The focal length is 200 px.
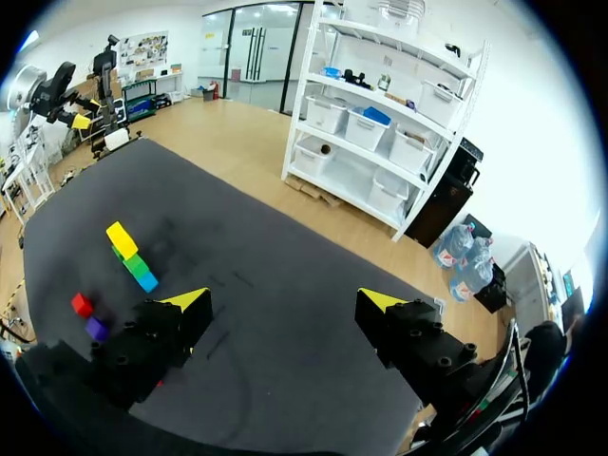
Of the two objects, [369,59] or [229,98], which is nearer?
[369,59]

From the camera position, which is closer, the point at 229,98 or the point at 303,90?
the point at 303,90

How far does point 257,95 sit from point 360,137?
8.365ft

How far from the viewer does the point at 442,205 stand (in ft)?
3.92

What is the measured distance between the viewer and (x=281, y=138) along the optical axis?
233.1 cm

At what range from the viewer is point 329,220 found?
148.6 centimetres

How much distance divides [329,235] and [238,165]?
1.04 meters

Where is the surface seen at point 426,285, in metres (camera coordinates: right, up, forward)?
(0.993, -0.473, 1.184)

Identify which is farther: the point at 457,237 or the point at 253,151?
the point at 253,151

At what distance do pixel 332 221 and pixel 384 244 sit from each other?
437mm

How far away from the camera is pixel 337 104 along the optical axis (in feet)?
3.89

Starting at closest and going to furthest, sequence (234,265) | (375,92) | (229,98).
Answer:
(234,265) < (375,92) < (229,98)

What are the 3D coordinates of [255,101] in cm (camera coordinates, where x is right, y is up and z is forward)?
(-62.3, 207.5, 299.0)

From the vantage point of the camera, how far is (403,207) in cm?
149.0

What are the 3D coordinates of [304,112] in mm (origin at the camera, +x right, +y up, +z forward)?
(214, 1757, 2909)

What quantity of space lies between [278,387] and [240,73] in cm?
381.8

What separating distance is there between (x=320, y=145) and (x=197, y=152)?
123.6 cm

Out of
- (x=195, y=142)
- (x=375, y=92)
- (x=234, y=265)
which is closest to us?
(x=234, y=265)

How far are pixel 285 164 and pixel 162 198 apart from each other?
4.365ft

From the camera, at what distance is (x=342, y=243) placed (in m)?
1.35

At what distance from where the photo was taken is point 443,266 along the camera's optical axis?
1.29 meters

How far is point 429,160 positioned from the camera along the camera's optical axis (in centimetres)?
117.2

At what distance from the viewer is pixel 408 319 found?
65 millimetres
